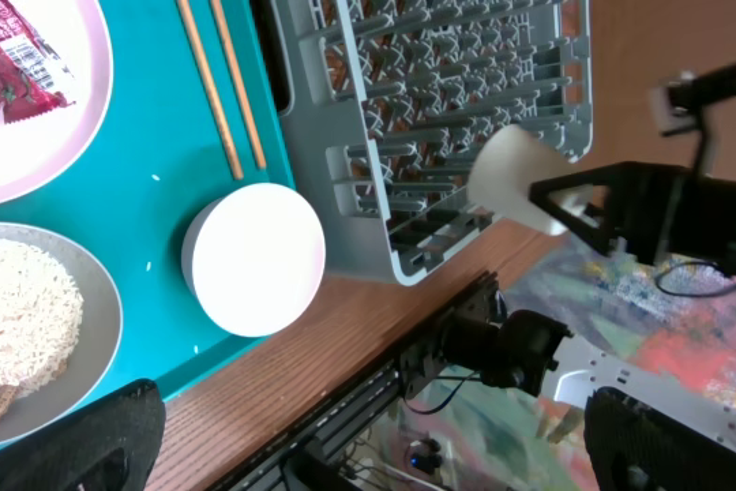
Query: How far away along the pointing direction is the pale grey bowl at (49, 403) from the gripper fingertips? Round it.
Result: about 5in
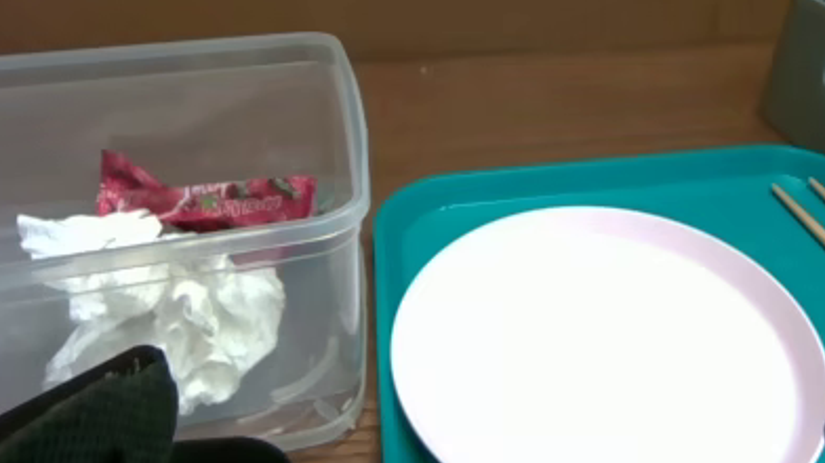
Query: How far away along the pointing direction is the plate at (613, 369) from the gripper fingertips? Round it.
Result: about 6in
